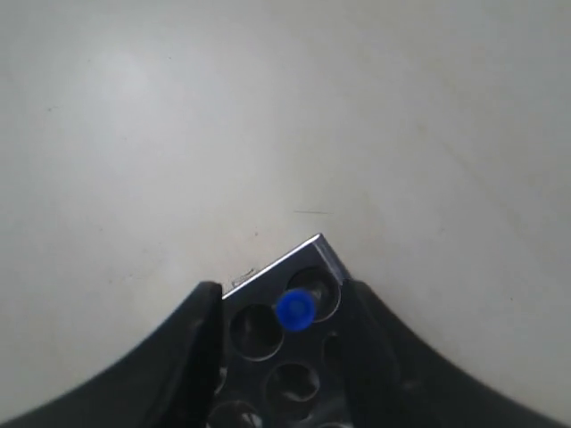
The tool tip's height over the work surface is 0.14 meters.
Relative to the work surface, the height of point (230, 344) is 0.09 meters.
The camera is 0.26 meters above the work surface.
